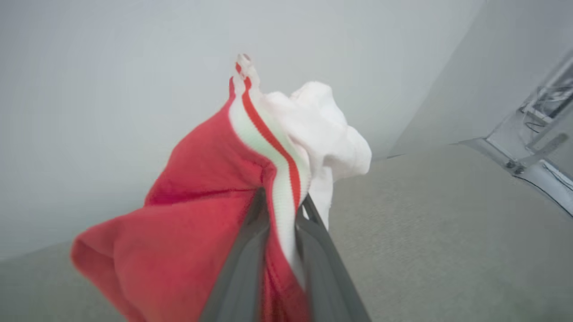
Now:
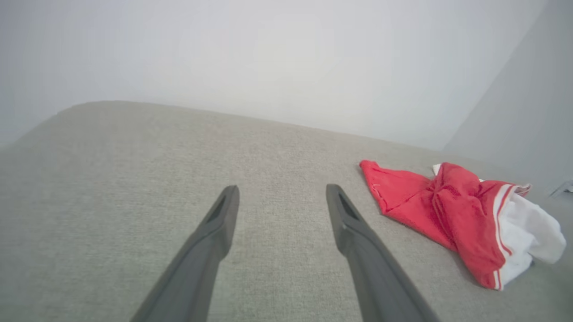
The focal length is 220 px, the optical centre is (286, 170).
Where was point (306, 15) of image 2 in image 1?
[212, 52]
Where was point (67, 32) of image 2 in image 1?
out of view
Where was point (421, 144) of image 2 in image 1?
[380, 146]
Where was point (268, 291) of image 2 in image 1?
out of view
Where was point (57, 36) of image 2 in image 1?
out of view
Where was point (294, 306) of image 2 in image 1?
out of view
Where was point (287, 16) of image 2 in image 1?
[183, 60]
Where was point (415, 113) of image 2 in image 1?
[371, 123]
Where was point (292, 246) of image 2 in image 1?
out of view
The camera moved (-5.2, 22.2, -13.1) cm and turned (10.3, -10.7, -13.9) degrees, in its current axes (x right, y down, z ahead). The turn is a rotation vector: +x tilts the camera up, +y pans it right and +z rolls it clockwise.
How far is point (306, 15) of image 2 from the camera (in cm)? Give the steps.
Same point in image 1: (212, 52)
Lens distortion: small
Without the rotation = (212, 52) rotated by (-10.3, 10.7, 13.9) degrees = (281, 94)
Parallax in y = 94 - 15 = 79 px
Pixels from centre = 94 - 170 = -76 px
Depth = (focal length * move down - pixels from centre * move ahead) / parallax = (220 * 22.2 - (-76) * (-13.1)) / 79 = (4884 - 995.6) / 79 = 3888.4 / 79 = 49.2 cm
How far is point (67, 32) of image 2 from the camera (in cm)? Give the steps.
Same point in image 1: out of view, so can't triangulate
Estimated depth: about 45.2 cm
